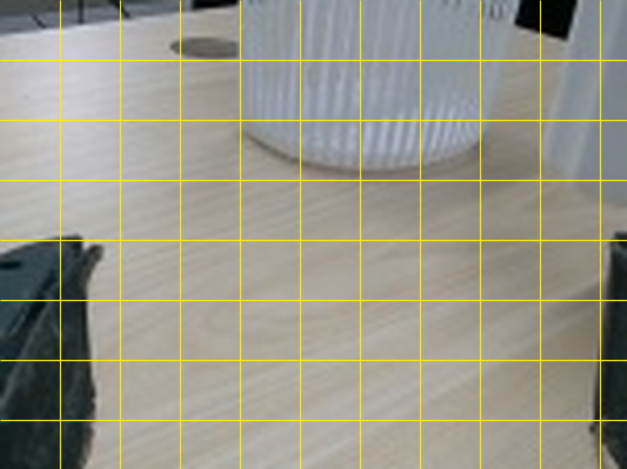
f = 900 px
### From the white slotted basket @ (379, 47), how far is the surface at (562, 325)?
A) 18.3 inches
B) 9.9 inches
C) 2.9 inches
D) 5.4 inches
D

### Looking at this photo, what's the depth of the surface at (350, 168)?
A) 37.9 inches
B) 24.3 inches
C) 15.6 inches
C

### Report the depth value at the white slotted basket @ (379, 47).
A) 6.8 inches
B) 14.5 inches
B

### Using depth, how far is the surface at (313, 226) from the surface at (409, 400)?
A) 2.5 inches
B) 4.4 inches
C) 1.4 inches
B

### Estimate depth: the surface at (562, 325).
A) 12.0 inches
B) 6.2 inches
A

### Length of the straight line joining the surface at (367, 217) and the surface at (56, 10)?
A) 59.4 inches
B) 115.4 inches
A

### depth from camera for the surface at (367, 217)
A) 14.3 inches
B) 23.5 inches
A

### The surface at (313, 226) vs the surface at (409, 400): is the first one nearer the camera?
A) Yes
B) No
B

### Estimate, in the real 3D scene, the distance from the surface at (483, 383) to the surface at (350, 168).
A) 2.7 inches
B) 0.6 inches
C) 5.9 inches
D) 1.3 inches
C

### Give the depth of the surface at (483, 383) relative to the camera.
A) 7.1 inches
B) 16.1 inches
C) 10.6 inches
C

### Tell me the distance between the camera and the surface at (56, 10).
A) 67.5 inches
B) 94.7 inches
A

